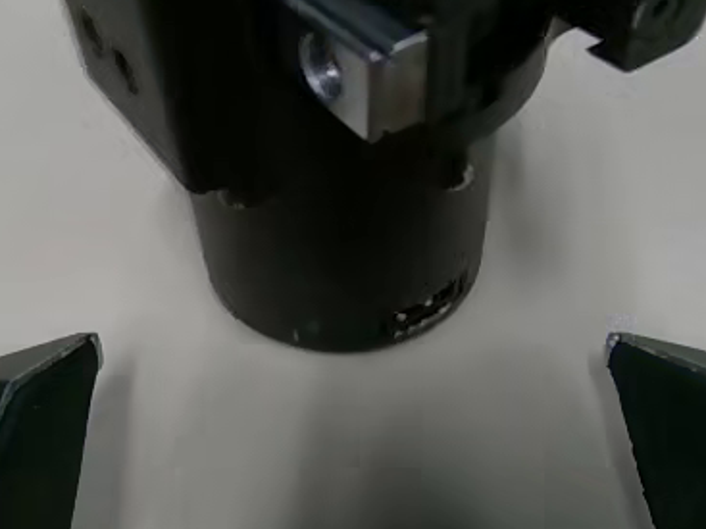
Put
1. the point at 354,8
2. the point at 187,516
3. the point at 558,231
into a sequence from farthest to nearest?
the point at 558,231
the point at 187,516
the point at 354,8

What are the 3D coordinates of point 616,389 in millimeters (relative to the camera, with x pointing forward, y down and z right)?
(107, 17, 36)

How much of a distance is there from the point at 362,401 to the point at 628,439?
3.8 cm

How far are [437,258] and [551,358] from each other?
0.026 m

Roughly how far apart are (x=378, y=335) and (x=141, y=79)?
0.055 m

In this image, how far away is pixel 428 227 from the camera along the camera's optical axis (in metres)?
0.101

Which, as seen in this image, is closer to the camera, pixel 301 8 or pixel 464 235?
pixel 301 8

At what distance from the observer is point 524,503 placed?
10.2cm

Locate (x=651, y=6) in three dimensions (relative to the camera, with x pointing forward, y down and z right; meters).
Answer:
(0.073, -0.023, 0.027)

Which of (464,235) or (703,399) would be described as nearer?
(703,399)

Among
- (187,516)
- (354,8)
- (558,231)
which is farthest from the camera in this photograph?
(558,231)

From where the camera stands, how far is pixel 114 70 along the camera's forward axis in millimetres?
78

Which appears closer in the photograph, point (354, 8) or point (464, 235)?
point (354, 8)

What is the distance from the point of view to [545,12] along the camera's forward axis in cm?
7.6

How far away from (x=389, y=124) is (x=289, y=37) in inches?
0.47

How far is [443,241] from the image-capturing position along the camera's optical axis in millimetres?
105

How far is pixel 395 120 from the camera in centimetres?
6.8

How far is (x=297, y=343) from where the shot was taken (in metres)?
0.118

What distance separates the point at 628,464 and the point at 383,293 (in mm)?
41

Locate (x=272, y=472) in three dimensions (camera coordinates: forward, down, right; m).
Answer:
(0.106, 0.030, -0.012)

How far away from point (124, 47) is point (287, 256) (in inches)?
1.47

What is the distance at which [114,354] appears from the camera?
12.2cm

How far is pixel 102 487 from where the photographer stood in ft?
0.345
